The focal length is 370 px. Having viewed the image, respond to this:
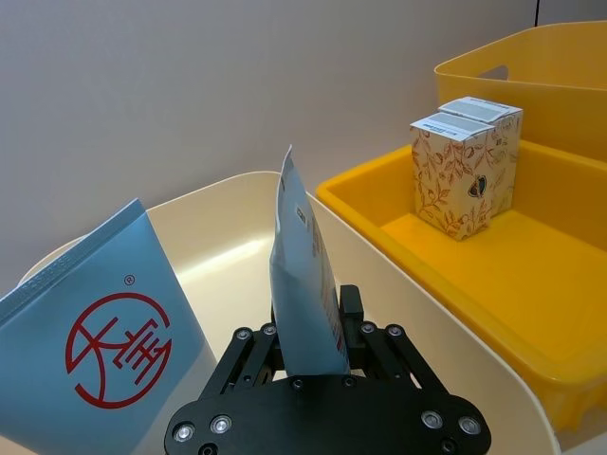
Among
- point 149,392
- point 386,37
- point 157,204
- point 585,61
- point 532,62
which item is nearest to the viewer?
point 149,392

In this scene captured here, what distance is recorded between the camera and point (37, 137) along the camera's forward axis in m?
0.311

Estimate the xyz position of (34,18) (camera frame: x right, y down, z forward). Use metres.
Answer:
(-0.202, -0.159, 0.279)

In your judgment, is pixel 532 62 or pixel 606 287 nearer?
pixel 606 287

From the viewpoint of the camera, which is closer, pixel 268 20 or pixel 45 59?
pixel 45 59

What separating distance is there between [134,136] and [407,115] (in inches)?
12.53

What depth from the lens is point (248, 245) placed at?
0.405m

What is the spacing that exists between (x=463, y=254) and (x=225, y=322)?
0.217m

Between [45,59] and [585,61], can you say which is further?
[585,61]

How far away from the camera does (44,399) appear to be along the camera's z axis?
4.32 inches

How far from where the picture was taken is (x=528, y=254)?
0.309m

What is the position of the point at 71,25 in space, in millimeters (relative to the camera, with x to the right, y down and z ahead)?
(-182, -161, 290)

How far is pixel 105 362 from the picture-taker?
0.126m

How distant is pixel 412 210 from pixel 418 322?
0.191 metres

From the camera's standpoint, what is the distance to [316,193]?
338mm

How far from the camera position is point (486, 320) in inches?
7.38

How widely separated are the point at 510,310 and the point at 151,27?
365 mm

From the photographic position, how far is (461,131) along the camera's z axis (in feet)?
0.974

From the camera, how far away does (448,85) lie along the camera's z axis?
38.6cm

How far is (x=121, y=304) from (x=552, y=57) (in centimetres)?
55.7

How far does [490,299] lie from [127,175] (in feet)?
1.101

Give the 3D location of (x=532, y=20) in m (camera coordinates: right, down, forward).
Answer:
(0.306, -0.278, 0.491)

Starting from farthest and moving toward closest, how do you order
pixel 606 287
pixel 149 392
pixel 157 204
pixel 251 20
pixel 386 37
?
pixel 386 37, pixel 157 204, pixel 251 20, pixel 606 287, pixel 149 392
